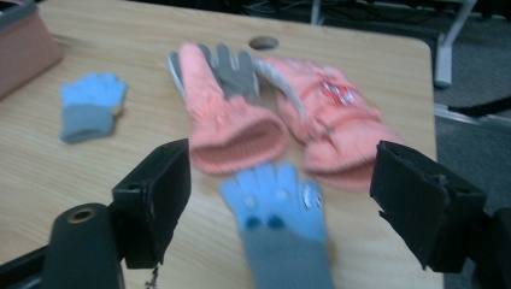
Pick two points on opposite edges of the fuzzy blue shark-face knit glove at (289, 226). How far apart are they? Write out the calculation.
Physical size: about 7.0 cm
Edge pixels: (240, 234), (323, 222)
Apparent size = sqrt((323 - 240)^2 + (234 - 222)^2) = 84 px
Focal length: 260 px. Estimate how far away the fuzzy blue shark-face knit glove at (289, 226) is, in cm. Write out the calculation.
Distance from the camera = focal length * physical size / apparent size = 260 * 7.0 / 84 = 21.7 cm
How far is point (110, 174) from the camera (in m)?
0.27
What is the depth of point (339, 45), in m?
0.41
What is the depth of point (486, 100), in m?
1.19
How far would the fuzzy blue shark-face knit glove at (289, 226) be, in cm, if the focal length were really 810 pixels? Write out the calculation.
Distance from the camera = focal length * physical size / apparent size = 810 * 7.0 / 84 = 67.5 cm
